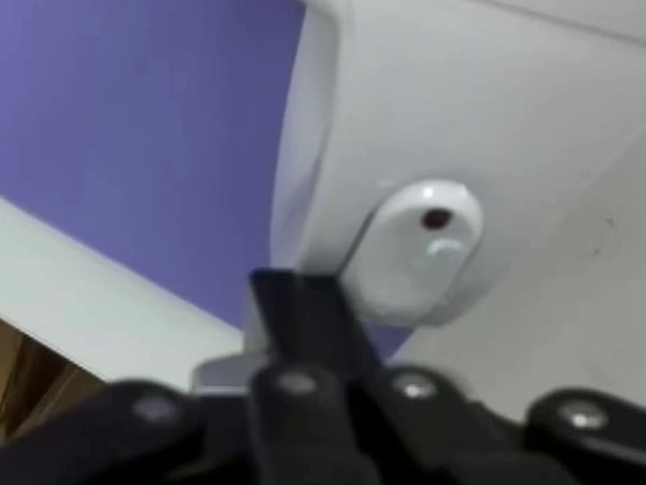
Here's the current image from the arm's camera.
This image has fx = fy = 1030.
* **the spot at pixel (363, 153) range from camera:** 16 cm
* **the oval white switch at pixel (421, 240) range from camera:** 17 cm
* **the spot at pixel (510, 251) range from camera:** 17 cm
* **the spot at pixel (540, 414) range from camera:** 13 cm
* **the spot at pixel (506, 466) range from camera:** 11 cm
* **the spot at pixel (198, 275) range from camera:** 36 cm
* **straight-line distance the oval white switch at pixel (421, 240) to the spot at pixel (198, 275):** 20 cm
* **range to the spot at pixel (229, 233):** 35 cm
